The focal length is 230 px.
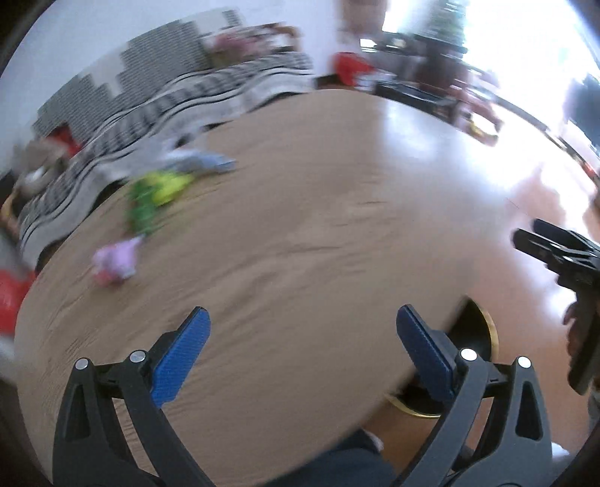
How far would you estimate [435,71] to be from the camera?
1.315 metres

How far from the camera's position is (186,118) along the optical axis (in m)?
0.714

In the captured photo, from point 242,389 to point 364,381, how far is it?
0.098m

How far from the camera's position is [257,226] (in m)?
0.259

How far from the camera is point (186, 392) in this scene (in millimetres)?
156

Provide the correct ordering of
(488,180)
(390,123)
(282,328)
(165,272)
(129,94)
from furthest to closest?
1. (129,94)
2. (390,123)
3. (488,180)
4. (165,272)
5. (282,328)

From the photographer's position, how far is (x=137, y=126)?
24.82 inches

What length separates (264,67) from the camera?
2.591 feet

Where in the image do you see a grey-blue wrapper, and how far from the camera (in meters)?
(195, 163), 0.317 meters

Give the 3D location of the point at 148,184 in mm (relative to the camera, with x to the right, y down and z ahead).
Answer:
(-211, -82, 262)

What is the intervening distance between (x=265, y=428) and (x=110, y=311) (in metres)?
0.235

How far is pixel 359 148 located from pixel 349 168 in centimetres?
6.1

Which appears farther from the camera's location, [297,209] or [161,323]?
[297,209]

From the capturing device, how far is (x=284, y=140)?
36.9cm

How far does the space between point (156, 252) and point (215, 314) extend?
0.131 meters

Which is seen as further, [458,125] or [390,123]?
[458,125]

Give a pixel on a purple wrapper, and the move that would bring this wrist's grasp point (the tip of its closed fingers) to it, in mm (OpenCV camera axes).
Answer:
(116,259), offset (-220, -16, 80)

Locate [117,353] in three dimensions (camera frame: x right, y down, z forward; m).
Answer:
(-0.209, 0.126, 0.176)

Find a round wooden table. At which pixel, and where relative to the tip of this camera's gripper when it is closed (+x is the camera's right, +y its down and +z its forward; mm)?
(300, 225), offset (0, -54, 120)

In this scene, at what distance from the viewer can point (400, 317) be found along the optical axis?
0.332 feet
